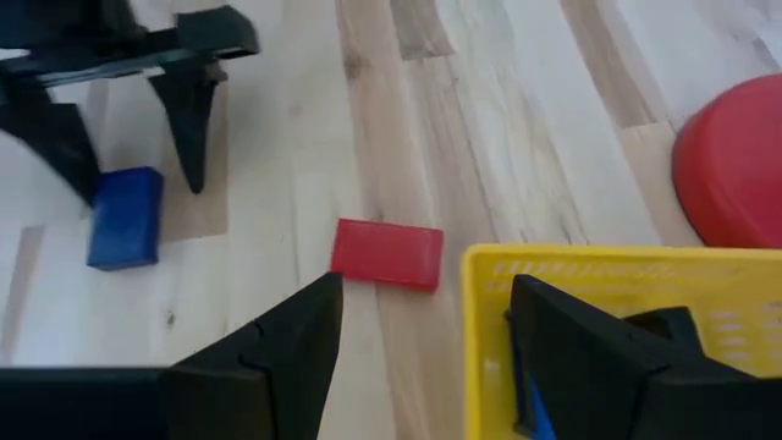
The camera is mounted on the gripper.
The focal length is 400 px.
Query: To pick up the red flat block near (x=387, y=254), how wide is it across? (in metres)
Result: 0.035 metres
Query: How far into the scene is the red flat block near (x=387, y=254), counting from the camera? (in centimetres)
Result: 22.5 centimetres
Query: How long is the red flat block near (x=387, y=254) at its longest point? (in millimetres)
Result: 62 millimetres
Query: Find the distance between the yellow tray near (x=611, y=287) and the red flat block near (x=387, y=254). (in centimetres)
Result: 12.0 centimetres
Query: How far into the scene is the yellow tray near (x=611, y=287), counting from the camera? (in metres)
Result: 0.206 metres
